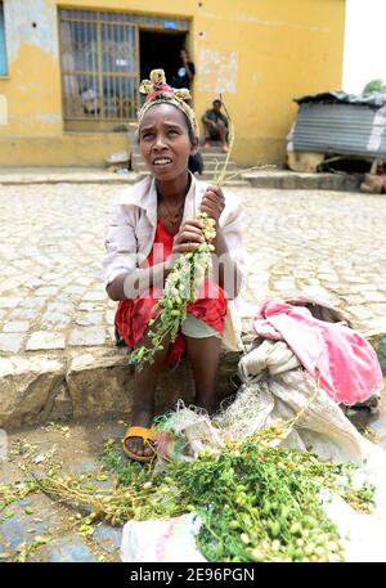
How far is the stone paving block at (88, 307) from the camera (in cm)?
329.1
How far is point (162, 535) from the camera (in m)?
1.533
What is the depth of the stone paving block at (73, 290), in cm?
361.0
